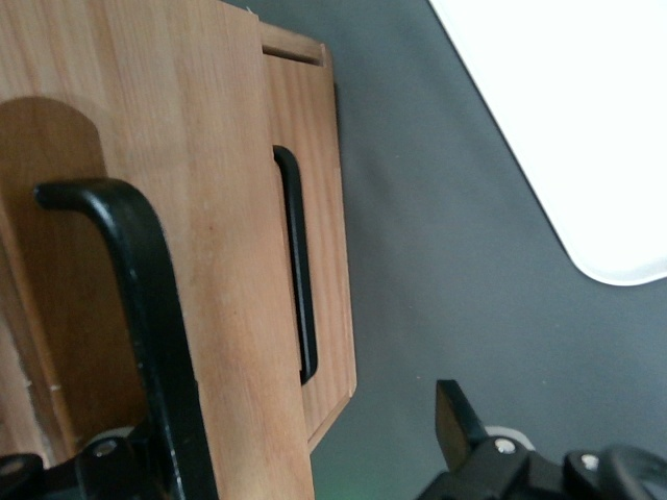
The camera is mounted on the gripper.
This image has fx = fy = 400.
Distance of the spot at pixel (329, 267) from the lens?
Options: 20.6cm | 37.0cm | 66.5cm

37.0cm

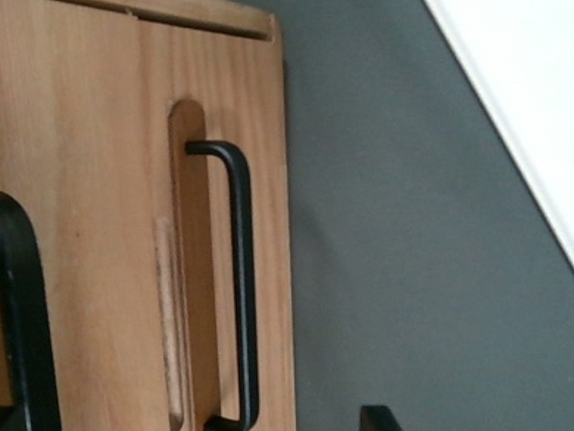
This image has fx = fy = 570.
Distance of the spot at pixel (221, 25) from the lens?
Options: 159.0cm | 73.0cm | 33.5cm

33.5cm

